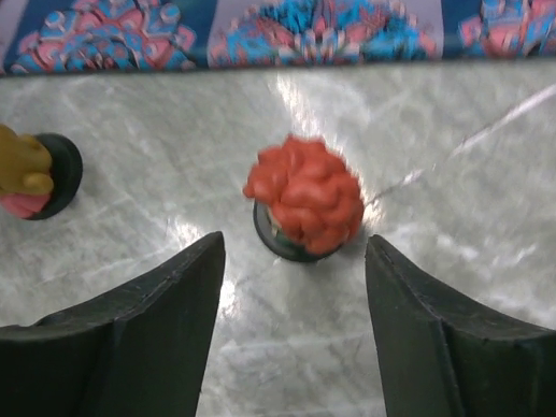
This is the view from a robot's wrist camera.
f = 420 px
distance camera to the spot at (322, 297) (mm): 189
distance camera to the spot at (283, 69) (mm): 211
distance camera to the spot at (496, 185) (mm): 181
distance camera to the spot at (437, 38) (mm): 191
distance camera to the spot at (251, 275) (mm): 197
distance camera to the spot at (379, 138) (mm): 195
